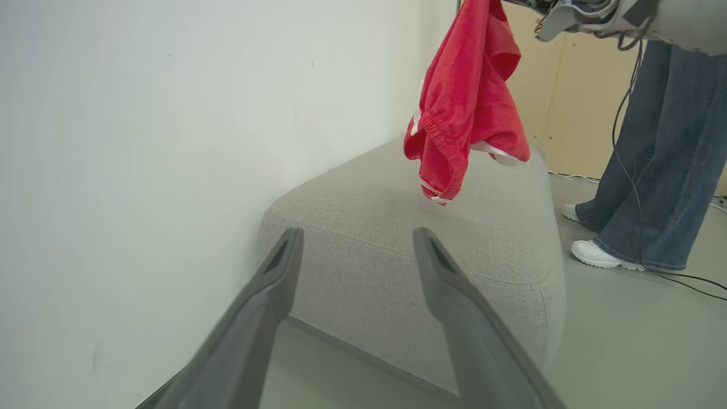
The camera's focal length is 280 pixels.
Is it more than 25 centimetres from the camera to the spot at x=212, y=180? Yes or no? yes
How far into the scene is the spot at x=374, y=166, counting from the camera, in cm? 67.3
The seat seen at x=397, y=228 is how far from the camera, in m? 0.443
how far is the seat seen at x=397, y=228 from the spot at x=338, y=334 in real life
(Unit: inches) 9.2
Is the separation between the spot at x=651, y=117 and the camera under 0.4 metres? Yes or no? no
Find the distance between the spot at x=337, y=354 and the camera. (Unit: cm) 62.6
